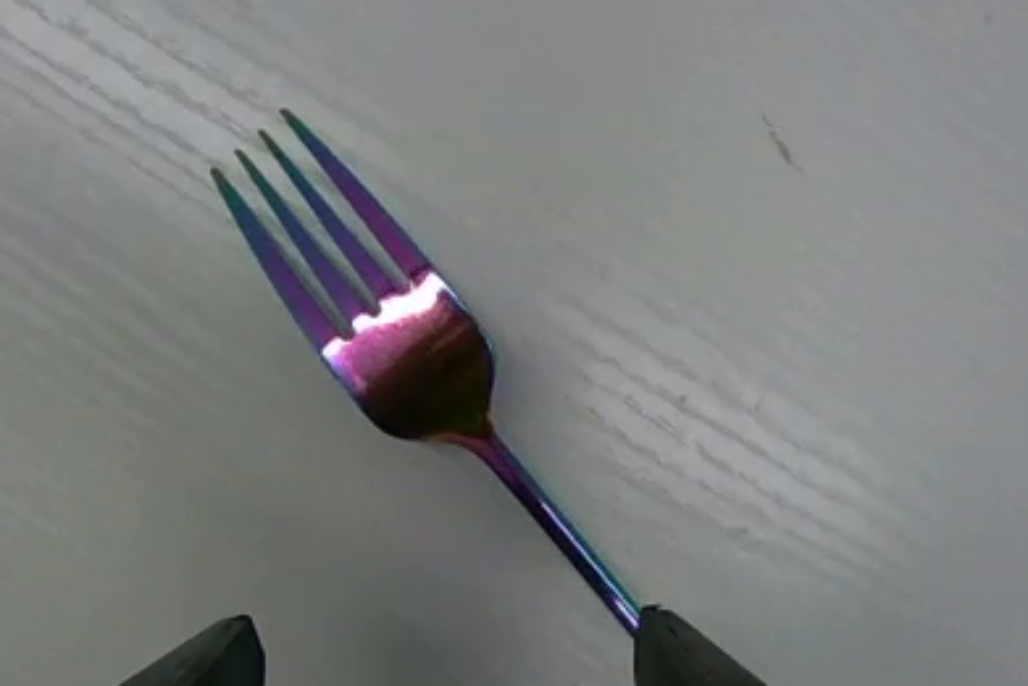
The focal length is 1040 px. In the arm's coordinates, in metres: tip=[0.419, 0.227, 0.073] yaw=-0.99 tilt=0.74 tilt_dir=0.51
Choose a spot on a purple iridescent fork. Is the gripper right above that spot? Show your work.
Purple iridescent fork: at (387, 327)
Where the gripper would land: (442, 573)
Offset right in the image ≈ -0.008 m
Offset up in the image ≈ 0.044 m
Image right, in the arm's axes = (cos(yaw), sin(yaw)) = (cos(-0.99), sin(-0.99)) = (0.549, -0.836)
Image up, in the arm's axes = (-sin(yaw), cos(yaw)) = (0.836, 0.549)
Move = offset right · image right + offset up · image up = -0.008 · (0.549, -0.836) + 0.044 · (0.836, 0.549) = (0.032, 0.031) m
Target = tip + move = (0.419, 0.227) + (0.032, 0.031) = (0.451, 0.258) m
Length of the move = √(0.032² + 0.031²) = 0.045 m
Lined up (within 0.02 m)? 0.045 ≥ 0.02, so no
